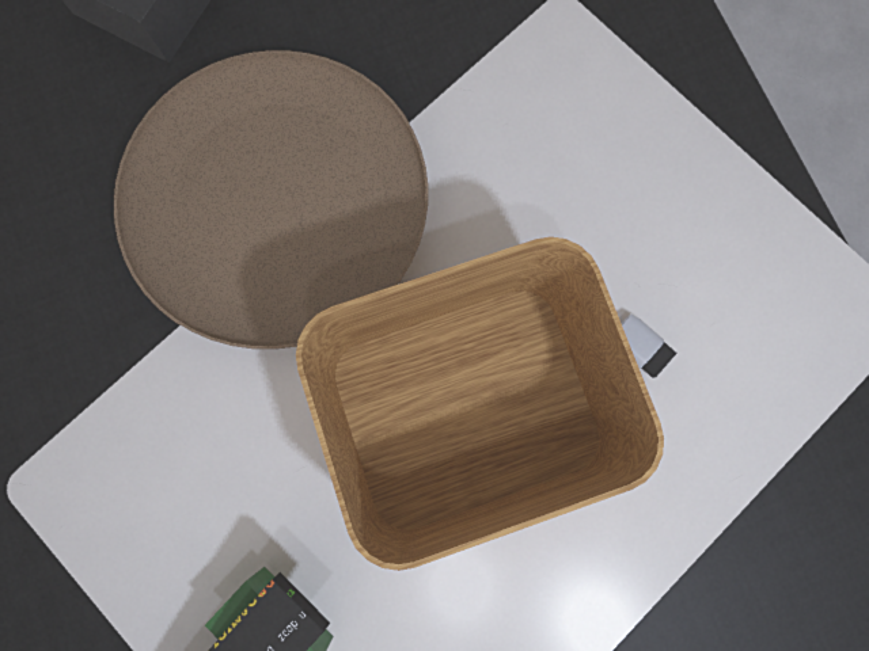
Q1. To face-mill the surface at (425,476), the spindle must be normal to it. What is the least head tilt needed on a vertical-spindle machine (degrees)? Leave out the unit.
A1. 0

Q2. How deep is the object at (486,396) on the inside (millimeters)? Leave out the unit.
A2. 117

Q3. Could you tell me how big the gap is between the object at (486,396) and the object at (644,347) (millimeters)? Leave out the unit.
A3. 24

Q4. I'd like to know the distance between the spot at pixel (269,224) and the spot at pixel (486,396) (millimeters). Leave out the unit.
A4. 200

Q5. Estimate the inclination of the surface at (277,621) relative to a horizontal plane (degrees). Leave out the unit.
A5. 17

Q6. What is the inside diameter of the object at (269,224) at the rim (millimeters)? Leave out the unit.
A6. 215

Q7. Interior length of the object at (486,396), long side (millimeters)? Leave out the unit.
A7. 161

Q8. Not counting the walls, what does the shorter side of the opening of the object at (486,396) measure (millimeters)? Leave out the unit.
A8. 132

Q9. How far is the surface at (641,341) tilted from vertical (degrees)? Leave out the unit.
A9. 90

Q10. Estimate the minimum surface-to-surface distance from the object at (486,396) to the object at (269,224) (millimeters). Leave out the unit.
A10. 7

